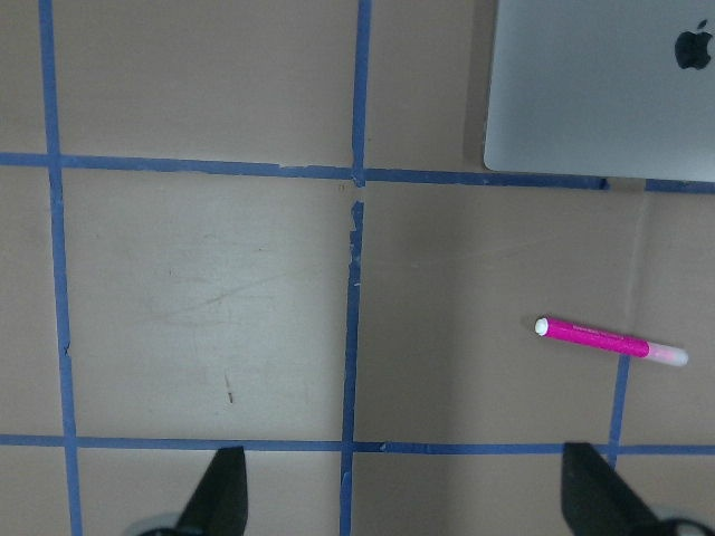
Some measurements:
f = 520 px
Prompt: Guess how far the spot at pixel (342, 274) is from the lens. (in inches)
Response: 17.0

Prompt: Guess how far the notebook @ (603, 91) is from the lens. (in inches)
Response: 15.8

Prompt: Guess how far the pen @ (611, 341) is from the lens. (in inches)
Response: 17.4

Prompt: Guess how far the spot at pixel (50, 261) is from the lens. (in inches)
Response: 16.5

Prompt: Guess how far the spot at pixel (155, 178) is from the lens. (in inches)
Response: 16.2

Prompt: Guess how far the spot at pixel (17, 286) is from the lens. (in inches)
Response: 16.7

